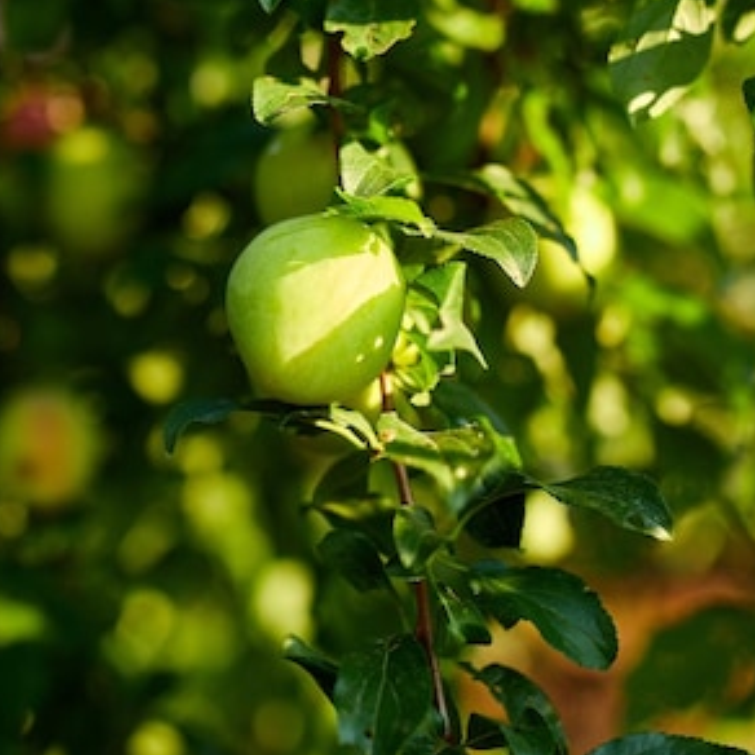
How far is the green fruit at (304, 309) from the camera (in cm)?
53.9
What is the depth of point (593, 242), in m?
0.830
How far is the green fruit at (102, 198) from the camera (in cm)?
107.9
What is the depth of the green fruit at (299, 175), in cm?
69.3
